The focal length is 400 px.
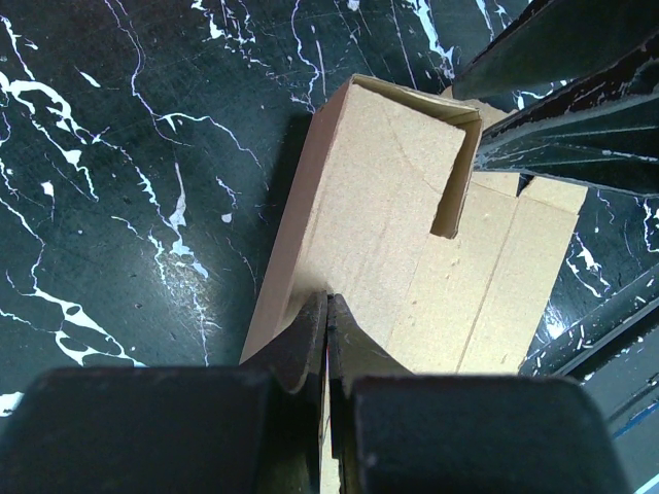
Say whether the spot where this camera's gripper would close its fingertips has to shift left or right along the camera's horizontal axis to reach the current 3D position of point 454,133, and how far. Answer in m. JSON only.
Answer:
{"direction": "right", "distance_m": 0.047}

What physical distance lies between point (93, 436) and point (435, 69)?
24.9 centimetres

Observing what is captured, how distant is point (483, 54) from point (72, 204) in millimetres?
214

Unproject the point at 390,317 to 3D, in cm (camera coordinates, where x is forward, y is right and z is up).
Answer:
(15.5, 2.3, -2.6)

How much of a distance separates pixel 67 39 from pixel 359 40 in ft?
0.486

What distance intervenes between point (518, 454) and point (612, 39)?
189 millimetres

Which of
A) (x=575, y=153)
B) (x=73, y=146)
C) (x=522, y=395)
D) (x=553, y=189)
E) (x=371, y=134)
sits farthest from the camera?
(x=553, y=189)

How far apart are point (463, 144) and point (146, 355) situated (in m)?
0.201

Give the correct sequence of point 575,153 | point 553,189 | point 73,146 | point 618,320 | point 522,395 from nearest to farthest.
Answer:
point 522,395 → point 575,153 → point 73,146 → point 553,189 → point 618,320

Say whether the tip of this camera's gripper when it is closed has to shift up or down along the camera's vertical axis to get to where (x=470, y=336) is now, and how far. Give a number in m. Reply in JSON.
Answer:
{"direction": "down", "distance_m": 0.038}

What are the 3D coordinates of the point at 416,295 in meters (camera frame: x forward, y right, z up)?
(0.255, 0.054, -0.029)

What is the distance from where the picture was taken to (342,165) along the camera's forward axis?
0.462ft

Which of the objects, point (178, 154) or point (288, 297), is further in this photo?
point (178, 154)

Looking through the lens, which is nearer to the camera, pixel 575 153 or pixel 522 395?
pixel 522 395

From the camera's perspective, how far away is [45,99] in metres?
0.197

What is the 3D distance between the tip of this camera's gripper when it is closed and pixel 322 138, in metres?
0.064

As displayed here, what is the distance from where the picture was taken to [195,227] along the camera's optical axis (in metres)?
0.222

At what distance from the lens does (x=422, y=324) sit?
259mm

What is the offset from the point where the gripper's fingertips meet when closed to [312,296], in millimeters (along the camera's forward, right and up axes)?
(-11, -4, 3)

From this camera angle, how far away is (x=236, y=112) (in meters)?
0.216

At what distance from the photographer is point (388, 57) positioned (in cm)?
22.7

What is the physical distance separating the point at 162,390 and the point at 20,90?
23.0cm

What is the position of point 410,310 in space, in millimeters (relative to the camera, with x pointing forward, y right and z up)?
(256, 50, -38)

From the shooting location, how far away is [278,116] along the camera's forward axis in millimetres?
221

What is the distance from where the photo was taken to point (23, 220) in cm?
20.4

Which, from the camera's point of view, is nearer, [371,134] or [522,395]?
[522,395]

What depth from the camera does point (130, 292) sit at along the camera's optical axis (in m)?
0.221
